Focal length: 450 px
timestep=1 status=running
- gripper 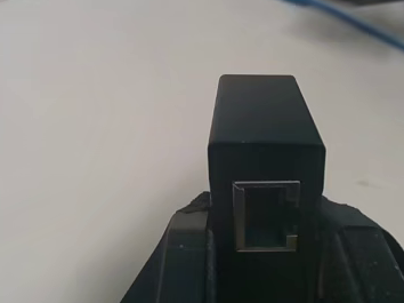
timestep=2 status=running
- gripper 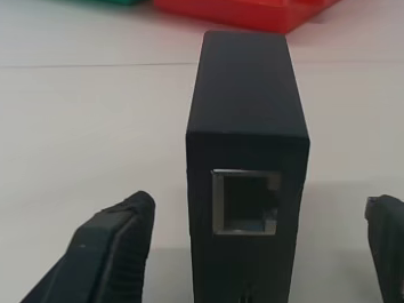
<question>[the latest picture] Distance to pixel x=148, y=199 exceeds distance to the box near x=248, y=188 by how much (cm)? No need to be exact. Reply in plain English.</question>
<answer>The difference in camera distance, pixel x=148, y=199 minus the box near x=248, y=188, is 2 cm.</answer>
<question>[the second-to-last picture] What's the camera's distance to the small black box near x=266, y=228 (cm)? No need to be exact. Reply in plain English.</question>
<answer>The range from the camera to the small black box near x=266, y=228 is 8 cm.</answer>
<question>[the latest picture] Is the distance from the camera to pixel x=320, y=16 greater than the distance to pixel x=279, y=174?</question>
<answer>Yes</answer>
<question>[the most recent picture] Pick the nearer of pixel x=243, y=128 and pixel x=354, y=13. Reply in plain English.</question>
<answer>Of pixel x=243, y=128 and pixel x=354, y=13, nearest the camera position is pixel x=243, y=128.</answer>
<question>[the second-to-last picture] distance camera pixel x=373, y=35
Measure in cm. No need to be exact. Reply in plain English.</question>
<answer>Pixel x=373, y=35 has a depth from the camera of 33 cm.</answer>
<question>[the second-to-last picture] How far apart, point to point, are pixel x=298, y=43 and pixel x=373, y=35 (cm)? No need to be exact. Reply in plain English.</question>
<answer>The vector from pixel x=298, y=43 to pixel x=373, y=35 has a length of 7 cm.</answer>
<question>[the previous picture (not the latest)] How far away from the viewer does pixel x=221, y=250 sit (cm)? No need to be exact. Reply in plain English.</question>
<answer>Seen from the camera, pixel x=221, y=250 lies at a depth of 8 cm.</answer>
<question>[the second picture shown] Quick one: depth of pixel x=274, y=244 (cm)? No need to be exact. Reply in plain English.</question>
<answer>Judging by eye, pixel x=274, y=244 is 9 cm from the camera.</answer>
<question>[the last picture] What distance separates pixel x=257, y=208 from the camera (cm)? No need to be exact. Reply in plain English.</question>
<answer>The camera is separated from pixel x=257, y=208 by 8 cm.</answer>
